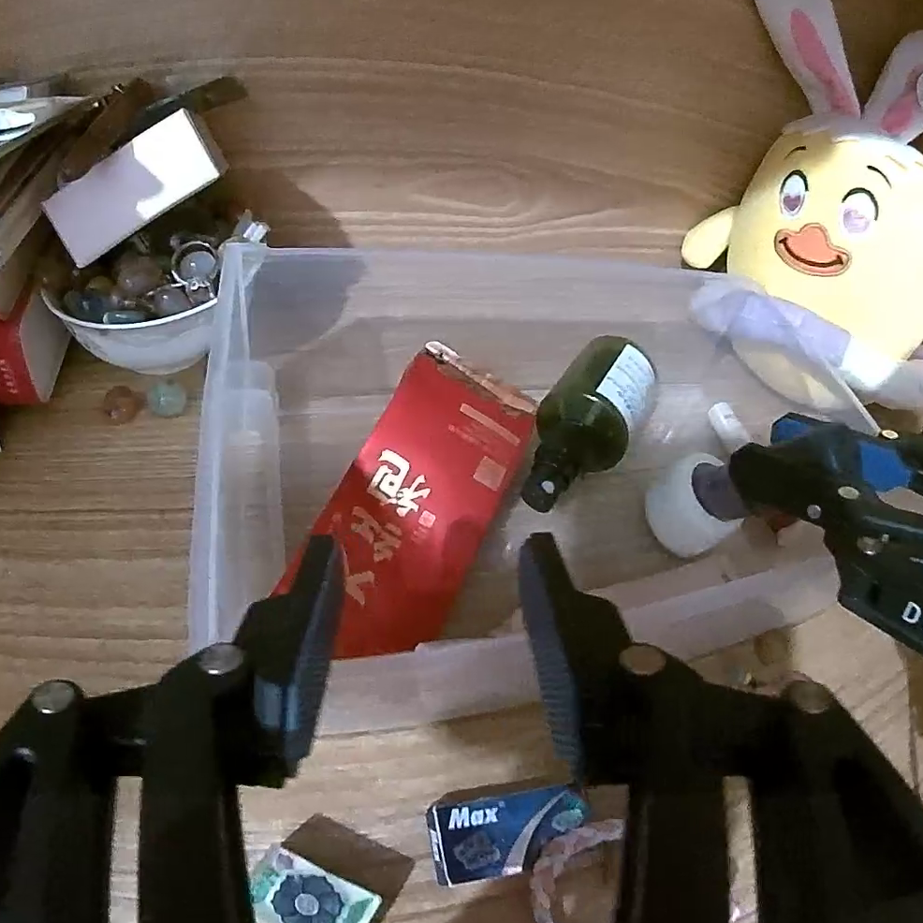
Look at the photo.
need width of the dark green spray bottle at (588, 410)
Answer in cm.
Approx. 4.1 cm
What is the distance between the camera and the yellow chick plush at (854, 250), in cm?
Approx. 24.1 cm
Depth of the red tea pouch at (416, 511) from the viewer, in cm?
Approx. 20.5 cm
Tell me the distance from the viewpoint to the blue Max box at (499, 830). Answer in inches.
Approx. 5.4 in
